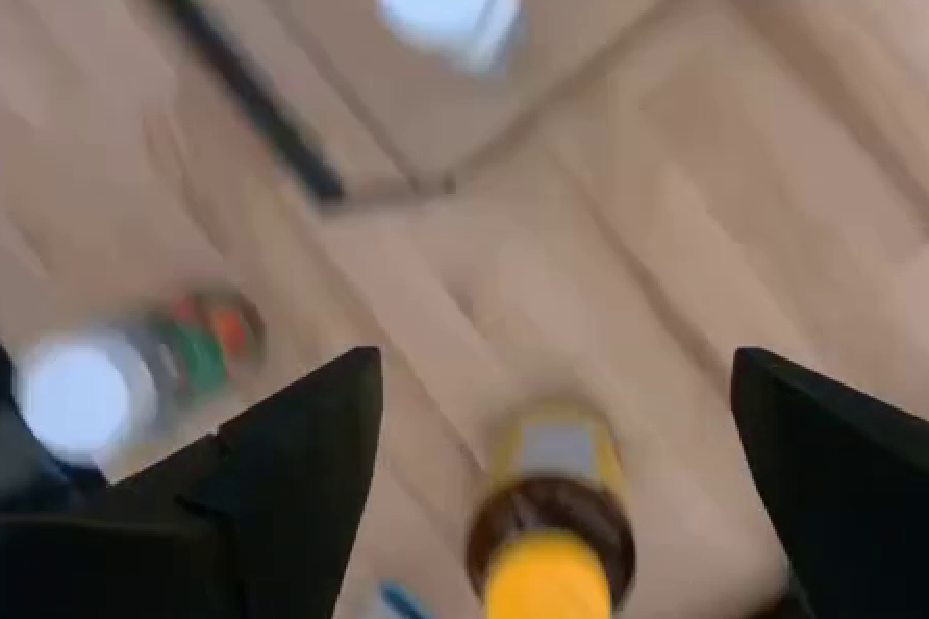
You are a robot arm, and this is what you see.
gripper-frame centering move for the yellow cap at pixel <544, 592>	right: 5 mm, down: 142 mm
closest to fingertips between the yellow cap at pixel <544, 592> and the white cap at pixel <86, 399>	yellow cap
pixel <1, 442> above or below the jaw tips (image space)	below
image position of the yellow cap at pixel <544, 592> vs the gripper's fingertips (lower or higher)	lower
